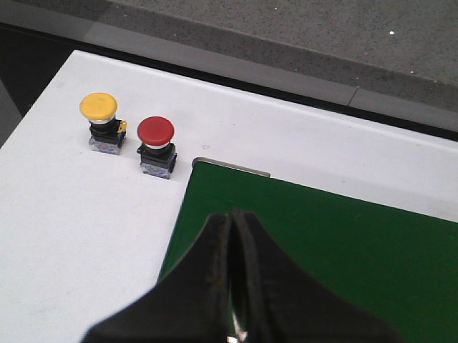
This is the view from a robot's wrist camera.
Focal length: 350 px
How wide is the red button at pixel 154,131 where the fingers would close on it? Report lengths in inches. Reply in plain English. It measures about 1.5 inches.
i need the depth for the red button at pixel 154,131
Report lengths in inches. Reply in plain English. Maybe 14.4 inches.
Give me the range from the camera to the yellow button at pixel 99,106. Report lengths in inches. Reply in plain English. 14.8 inches or so.
